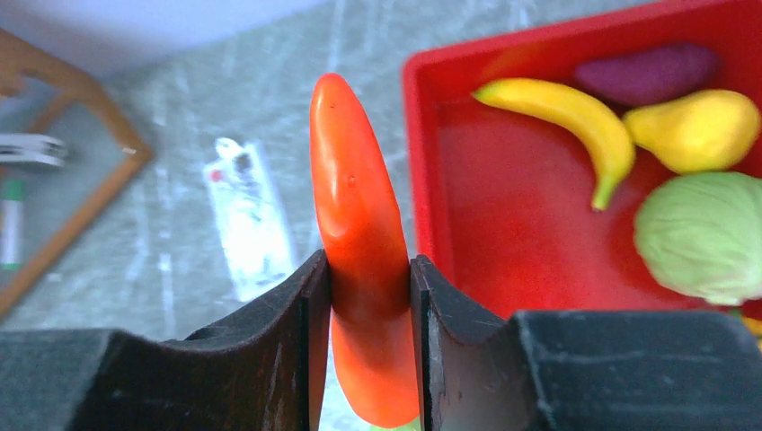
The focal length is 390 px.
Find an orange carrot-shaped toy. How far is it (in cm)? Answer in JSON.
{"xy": [355, 197], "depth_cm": 11.8}
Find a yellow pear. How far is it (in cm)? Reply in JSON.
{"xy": [693, 129], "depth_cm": 29.5}
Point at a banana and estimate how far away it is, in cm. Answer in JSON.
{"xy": [567, 112], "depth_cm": 35.3}
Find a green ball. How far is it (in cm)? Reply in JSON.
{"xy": [704, 234], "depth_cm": 26.7}
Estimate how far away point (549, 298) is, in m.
0.36
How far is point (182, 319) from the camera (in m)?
0.46
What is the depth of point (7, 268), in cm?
49.9
